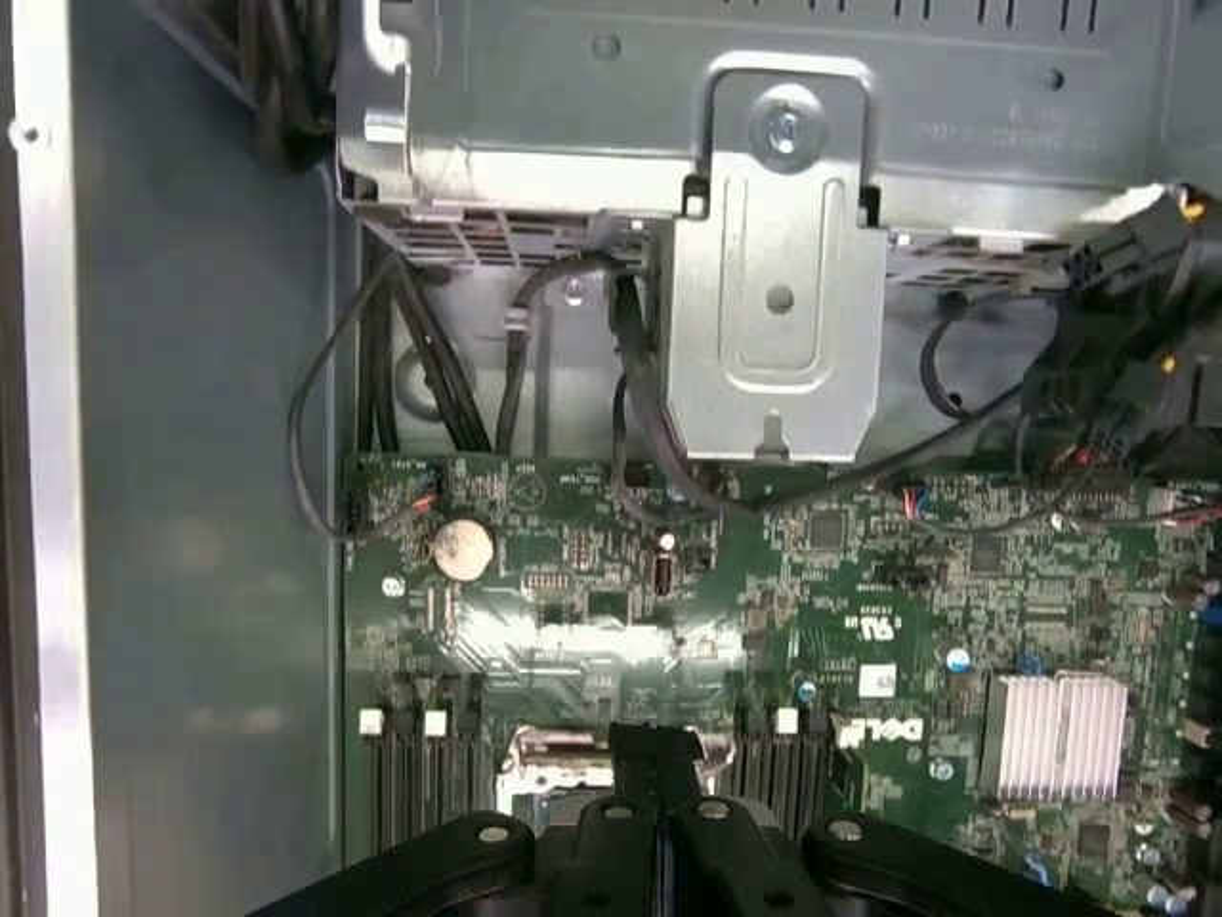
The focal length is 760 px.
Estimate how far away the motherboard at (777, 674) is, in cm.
27.6
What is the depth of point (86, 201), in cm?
9.9
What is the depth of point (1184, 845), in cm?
28.3
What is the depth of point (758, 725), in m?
0.249
